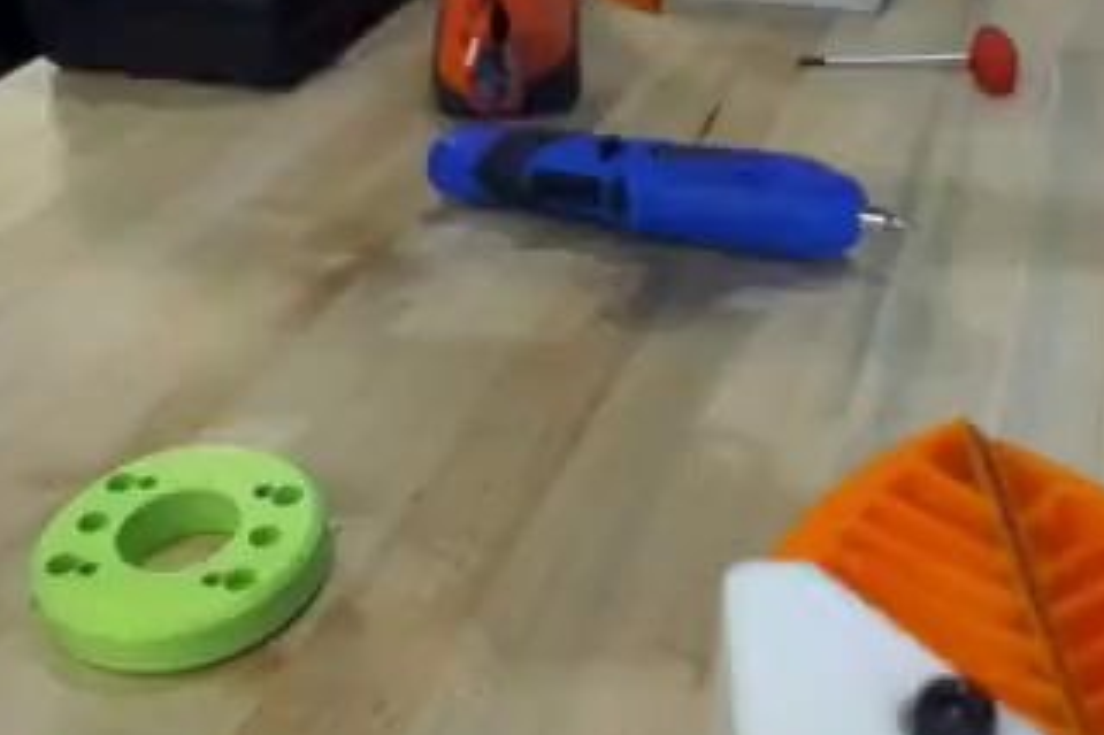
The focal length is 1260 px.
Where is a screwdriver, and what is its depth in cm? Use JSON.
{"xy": [740, 201], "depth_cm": 53.8}
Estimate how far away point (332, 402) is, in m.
0.48
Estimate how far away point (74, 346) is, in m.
0.52
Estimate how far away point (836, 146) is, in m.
0.66
